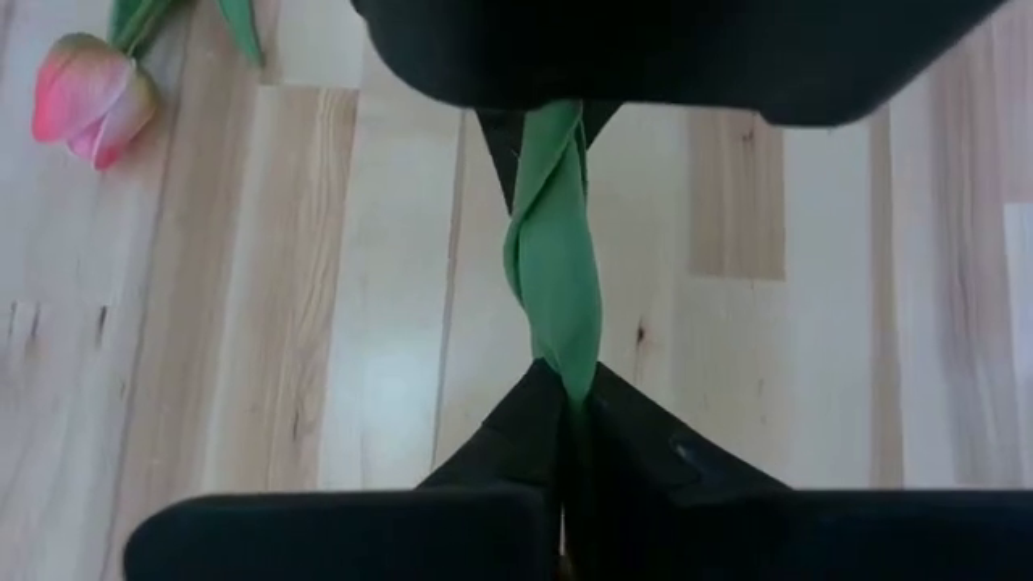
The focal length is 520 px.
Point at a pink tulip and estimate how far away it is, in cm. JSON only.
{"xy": [94, 89], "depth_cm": 19.3}
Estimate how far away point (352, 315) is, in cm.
20.7
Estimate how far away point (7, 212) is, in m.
0.215
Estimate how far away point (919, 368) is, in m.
0.200
